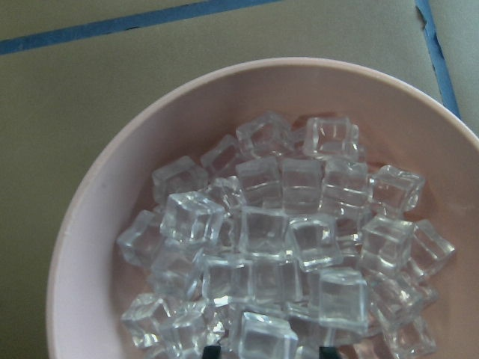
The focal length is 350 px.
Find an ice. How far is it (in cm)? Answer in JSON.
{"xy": [182, 176], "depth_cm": 18.9}
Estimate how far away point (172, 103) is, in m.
0.144
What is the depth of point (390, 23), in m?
0.253
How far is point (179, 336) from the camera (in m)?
0.172
